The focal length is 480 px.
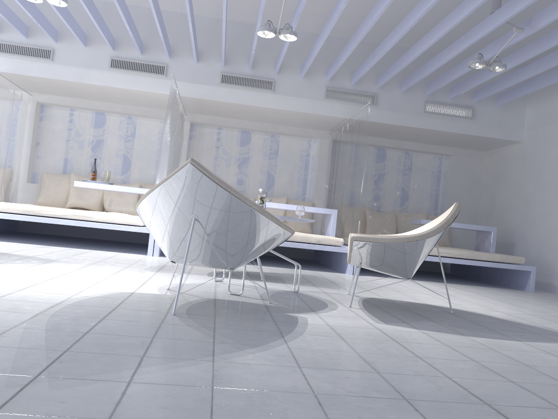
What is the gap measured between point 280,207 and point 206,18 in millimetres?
2656

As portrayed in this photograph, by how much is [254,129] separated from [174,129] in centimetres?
200

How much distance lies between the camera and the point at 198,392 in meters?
1.31

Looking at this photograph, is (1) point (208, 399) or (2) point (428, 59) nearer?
(1) point (208, 399)

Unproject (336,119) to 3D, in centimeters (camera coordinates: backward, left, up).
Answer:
(-666, -79, 124)

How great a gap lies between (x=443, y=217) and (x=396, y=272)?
57cm

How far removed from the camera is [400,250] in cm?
299

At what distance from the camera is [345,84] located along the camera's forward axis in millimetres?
6516

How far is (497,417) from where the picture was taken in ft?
4.45

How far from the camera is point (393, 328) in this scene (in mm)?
2531

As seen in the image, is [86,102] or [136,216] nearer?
[136,216]

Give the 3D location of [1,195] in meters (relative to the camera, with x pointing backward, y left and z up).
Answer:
(-6.37, 3.65, 0.18)

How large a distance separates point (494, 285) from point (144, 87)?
5.10 m

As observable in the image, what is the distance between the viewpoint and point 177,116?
5925mm

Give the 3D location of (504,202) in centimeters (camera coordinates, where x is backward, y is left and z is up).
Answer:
(-711, -332, 11)

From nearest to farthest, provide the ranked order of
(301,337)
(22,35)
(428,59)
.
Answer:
1. (301,337)
2. (22,35)
3. (428,59)

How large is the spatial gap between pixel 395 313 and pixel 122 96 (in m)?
5.12

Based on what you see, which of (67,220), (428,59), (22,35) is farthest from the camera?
(428,59)

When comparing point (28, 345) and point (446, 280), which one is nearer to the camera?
point (28, 345)

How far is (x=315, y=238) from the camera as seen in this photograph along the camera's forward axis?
5.39 m

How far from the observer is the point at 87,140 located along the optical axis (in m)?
7.24

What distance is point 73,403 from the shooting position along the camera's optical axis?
1.15 metres

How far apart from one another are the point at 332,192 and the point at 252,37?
7.77 feet
